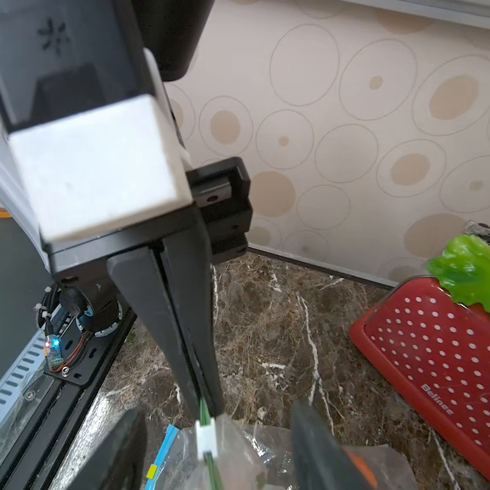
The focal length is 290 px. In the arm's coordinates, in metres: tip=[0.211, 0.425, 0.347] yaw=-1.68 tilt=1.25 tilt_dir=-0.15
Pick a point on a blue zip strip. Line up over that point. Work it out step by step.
Blue zip strip: at (171, 436)
Where the gripper would land: (208, 446)
Gap right in the picture: about -0.018 m
Gap up in the picture: about 0.082 m
Picture right, in the arm's axes = (cos(yaw), sin(yaw)) = (cos(-1.68), sin(-1.68)) = (-0.109, -0.994)
Picture up, in the arm's axes = (-sin(yaw), cos(yaw)) = (0.994, -0.109)
Move = gap right * picture right + gap up * picture up = -0.018 * (-0.109, -0.994) + 0.082 * (0.994, -0.109) = (0.083, 0.009) m
Goal = tip + move = (0.211, 0.425) + (0.083, 0.009) = (0.294, 0.434) m
Length of the move = sqrt(0.083^2 + 0.009^2) = 0.083 m
Lined up before the move (within 0.02 m)? 0.083 >= 0.02, so no
